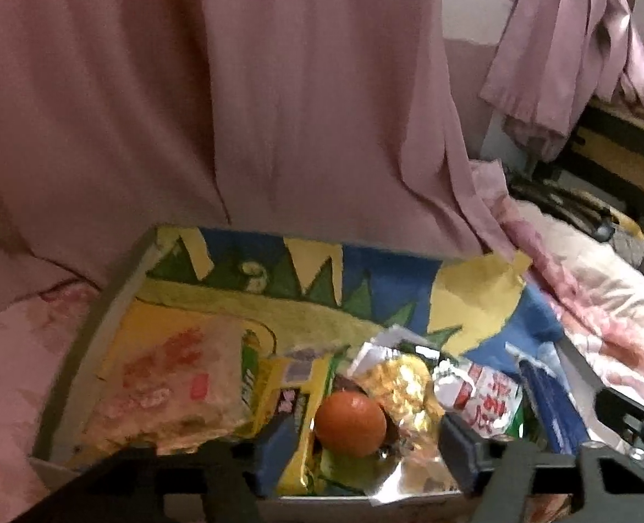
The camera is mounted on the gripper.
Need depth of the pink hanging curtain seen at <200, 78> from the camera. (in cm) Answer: 35.8 cm
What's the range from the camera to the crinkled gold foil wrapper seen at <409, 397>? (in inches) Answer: 8.9 in
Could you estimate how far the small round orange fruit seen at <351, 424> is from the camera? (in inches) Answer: 6.7 in
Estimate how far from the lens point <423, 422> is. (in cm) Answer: 20.8 cm
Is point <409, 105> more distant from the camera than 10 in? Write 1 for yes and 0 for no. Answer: 1
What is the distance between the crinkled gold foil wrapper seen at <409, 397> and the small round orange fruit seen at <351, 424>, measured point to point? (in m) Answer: 0.068 m
